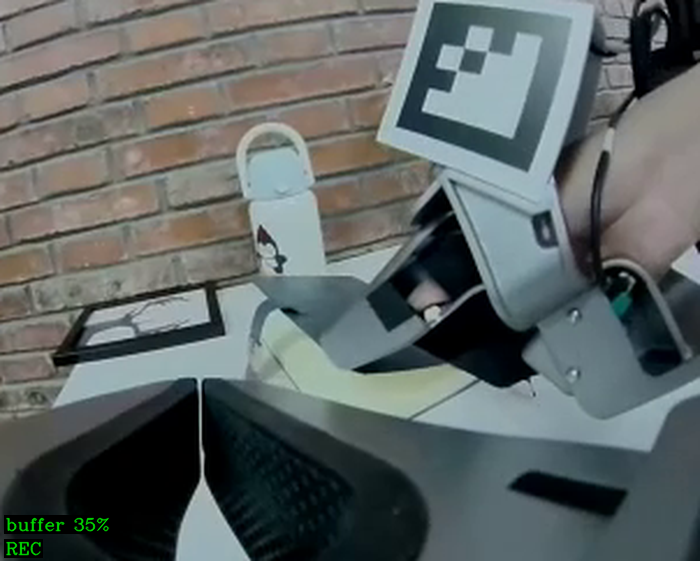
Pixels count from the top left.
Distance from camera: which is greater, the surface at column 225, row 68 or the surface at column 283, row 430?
the surface at column 225, row 68

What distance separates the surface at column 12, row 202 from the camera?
12.9 inches

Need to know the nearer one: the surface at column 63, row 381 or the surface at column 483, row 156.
the surface at column 483, row 156

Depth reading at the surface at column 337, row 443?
3.1 inches

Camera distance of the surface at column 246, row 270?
20.2 inches

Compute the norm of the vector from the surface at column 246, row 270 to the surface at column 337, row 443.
18.2 inches

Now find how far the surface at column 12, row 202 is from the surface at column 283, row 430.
20.9 inches

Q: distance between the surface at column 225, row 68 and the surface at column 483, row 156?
17.2 inches

